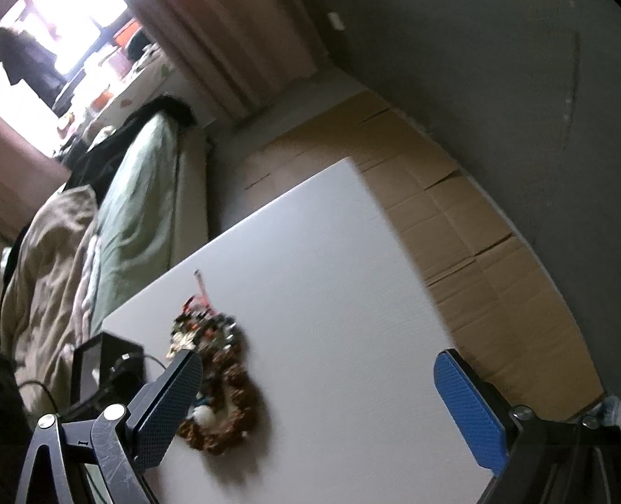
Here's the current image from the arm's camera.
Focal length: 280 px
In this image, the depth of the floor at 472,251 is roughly 59.5 centimetres.
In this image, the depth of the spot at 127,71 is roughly 150.1 centimetres.
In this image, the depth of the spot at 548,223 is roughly 41.2 centimetres.
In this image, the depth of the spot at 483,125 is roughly 48.6 centimetres.
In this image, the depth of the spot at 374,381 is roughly 16.1 centimetres.
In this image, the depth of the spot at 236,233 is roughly 29.2 centimetres.
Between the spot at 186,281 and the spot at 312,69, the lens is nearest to the spot at 186,281.
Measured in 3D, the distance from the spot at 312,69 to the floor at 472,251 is 126.4 centimetres.
